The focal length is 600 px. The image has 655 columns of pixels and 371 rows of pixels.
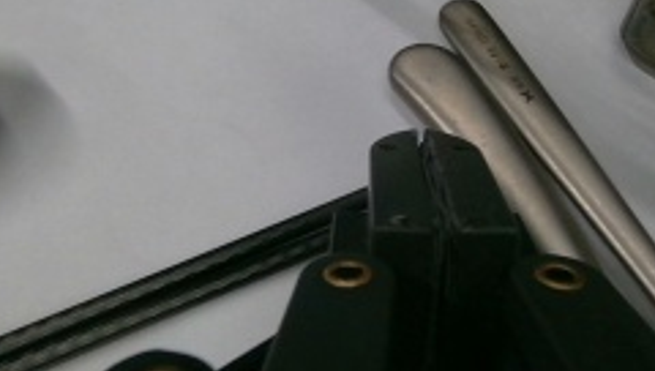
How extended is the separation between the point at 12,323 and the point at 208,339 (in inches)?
1.80

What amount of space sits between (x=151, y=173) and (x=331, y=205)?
0.152 feet

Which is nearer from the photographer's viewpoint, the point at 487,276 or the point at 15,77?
the point at 487,276

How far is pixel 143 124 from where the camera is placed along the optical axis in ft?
0.51

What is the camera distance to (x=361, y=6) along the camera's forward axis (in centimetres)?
16.1

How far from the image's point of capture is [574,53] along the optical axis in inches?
5.71

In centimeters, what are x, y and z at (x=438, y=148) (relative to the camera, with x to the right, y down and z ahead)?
(1.7, -0.6, 8.9)

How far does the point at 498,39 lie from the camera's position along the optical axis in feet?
0.48

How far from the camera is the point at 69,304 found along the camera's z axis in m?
0.14

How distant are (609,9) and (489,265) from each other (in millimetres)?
111

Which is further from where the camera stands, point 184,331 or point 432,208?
point 184,331

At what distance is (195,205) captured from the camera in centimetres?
14.3

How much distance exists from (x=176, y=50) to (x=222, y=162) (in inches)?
1.57

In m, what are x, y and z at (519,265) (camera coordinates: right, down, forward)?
(0.023, 0.009, 0.069)

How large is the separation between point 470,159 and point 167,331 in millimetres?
79

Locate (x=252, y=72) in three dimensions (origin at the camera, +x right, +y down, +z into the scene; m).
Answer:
(-0.020, -0.030, 0.157)

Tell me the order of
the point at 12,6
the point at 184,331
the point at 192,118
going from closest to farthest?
the point at 184,331 → the point at 192,118 → the point at 12,6

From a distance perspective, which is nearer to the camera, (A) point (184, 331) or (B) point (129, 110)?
(A) point (184, 331)

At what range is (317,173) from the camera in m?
0.14

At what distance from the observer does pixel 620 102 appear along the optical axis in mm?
138

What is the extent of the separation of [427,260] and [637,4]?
0.10 meters

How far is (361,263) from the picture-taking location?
70mm

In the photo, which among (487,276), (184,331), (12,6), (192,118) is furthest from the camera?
(12,6)
